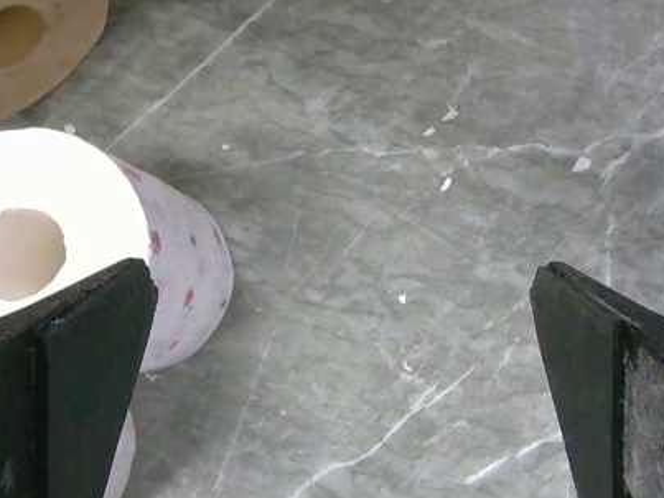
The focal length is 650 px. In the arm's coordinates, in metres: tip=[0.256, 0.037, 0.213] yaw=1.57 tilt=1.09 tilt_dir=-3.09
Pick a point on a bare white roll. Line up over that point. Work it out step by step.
Bare white roll: at (22, 213)
Where the gripper would land: (399, 300)
Offset right in the picture ~ -0.145 m
Offset up in the picture ~ 0.030 m
Picture right, in the arm's axes = (cos(yaw), sin(yaw)) = (cos(1.57), sin(1.57)) = (0.001, 1.000)
Picture up, in the arm's axes = (-sin(yaw), cos(yaw)) = (-1.000, 0.001)
Move = offset right * picture right + offset up * picture up = -0.145 * (0.001, 1.000) + 0.030 * (-1.000, 0.001) = (-0.030, -0.145) m
Target = tip + move = (0.256, 0.037) + (-0.030, -0.145) = (0.226, -0.108) m
Length of the move = sqrt((-0.030)**2 + (-0.145)**2) = 0.148 m
Already lined up (within 0.02 m)? 0.148 >= 0.02, so no
